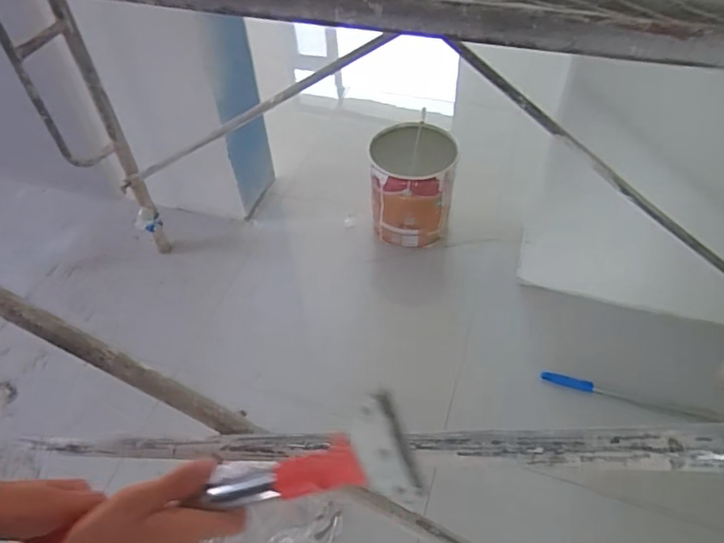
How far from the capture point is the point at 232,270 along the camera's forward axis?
81.36 inches

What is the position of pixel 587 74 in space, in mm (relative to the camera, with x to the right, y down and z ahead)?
(562, -489, 1359)

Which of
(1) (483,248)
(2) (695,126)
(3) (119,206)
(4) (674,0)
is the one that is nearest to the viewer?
(4) (674,0)

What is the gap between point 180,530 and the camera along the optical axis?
1.225 ft

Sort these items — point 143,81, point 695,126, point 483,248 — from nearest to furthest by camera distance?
point 695,126, point 143,81, point 483,248

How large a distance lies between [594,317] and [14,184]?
7.456 ft

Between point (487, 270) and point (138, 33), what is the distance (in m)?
1.349

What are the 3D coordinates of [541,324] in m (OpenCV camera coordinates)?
(0.591, 0.175, 1.791)

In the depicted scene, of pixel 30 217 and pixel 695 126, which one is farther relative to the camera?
pixel 30 217

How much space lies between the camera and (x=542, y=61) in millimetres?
1372

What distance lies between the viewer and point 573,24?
0.554 metres

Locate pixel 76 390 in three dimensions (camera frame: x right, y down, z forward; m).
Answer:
(-0.884, 0.370, 1.683)

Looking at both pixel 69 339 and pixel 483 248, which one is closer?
pixel 69 339

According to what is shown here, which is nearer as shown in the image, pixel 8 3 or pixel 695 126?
pixel 695 126

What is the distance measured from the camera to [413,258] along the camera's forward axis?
201.8 centimetres

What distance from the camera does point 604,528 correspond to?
139.4cm

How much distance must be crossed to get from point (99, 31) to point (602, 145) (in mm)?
1515

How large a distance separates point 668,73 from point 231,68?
1203 millimetres

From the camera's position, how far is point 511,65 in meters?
1.413

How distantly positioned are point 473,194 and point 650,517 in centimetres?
136.9

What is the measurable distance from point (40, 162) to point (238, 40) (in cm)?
112.8

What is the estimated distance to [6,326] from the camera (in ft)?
5.811

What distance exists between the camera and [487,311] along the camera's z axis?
6.202 ft
